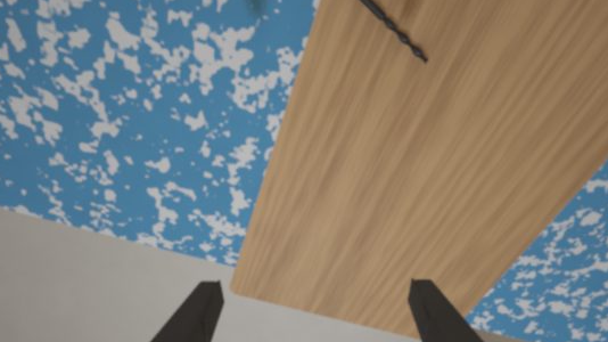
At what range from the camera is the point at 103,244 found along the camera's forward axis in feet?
3.83

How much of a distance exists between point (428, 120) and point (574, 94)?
0.319ft

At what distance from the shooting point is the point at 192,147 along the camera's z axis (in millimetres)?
220

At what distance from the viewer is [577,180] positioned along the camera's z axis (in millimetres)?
216

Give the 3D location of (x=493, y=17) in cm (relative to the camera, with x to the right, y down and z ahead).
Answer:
(11.5, -9.2, 17.4)

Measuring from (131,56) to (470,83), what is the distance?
0.22 meters

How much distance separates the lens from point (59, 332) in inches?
55.69

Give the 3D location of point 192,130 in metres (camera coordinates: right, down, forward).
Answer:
(-0.079, -0.028, 0.214)

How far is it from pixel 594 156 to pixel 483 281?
13.7cm

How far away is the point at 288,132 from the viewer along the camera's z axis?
21.1 centimetres

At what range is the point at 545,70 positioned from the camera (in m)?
0.18

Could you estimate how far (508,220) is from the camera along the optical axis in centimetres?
23.5

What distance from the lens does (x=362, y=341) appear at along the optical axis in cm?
137.5

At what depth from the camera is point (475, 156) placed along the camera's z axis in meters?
0.21

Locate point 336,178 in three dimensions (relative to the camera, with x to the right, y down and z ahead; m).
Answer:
(0.026, 0.006, 0.225)

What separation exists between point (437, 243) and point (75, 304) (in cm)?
165.1
